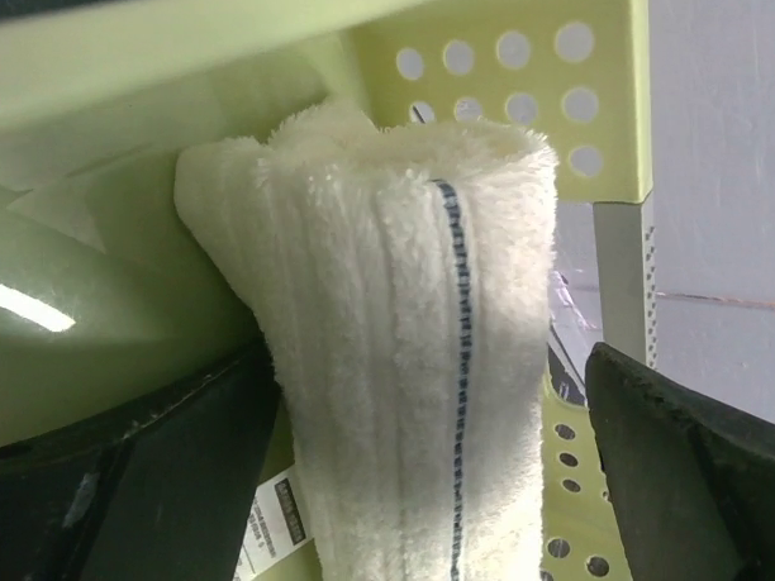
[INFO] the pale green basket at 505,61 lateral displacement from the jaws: 0.7 in right
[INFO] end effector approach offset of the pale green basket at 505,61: 1.6 in
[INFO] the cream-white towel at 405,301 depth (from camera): 3.8 in
